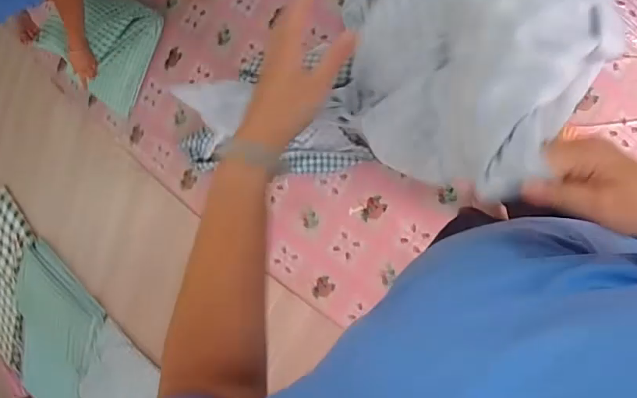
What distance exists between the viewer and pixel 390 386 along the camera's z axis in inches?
8.45

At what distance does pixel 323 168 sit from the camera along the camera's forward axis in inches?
55.22

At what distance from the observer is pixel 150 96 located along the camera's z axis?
5.299ft

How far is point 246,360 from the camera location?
35.7 centimetres

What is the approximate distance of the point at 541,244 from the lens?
0.362 m

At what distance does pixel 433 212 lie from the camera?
51.56 inches

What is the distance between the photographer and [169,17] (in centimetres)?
155.5
